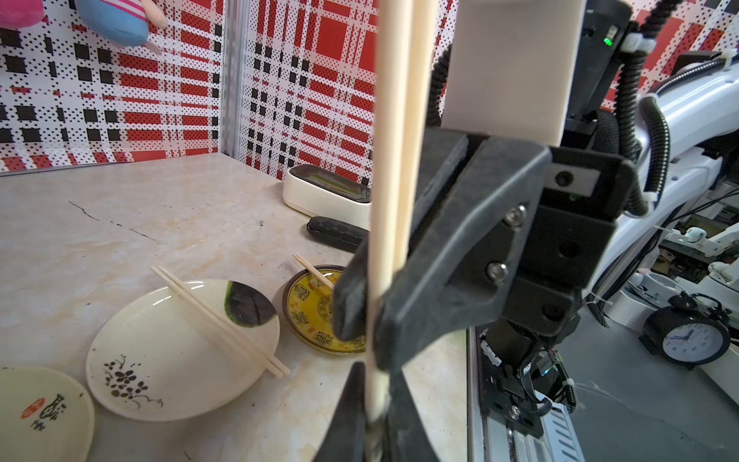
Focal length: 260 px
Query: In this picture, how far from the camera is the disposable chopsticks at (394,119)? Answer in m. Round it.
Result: 0.05
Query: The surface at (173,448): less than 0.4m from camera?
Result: yes
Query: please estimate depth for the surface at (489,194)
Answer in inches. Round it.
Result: 3
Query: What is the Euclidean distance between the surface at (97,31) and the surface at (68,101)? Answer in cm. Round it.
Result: 14
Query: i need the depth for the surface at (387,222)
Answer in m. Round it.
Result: 0.05
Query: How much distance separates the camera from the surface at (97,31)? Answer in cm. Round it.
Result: 40
